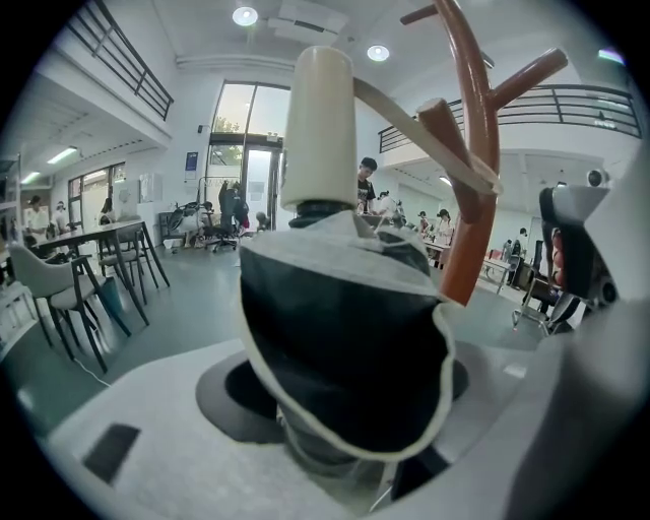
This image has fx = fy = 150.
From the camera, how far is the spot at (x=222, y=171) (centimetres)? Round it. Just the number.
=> 292
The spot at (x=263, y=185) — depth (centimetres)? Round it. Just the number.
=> 347
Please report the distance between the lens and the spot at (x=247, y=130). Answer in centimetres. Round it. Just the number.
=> 281
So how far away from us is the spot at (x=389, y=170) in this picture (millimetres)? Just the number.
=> 4302
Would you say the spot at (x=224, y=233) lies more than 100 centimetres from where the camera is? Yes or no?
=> Yes.
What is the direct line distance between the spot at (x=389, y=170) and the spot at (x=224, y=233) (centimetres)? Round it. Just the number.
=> 486
